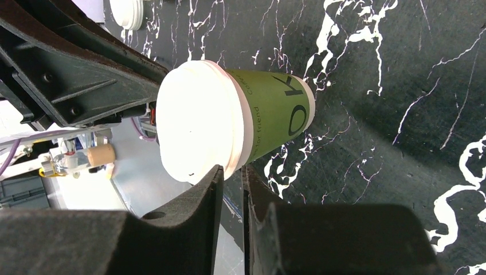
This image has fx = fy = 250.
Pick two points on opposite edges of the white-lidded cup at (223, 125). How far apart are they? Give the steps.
True span: about 11.4 cm
Edges: (155, 114), (293, 137)
Span in the image = sqrt((293 - 155)^2 + (137 - 114)^2) = 140 px
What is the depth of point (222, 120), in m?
0.148
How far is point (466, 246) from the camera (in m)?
0.171
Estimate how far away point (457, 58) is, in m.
0.152
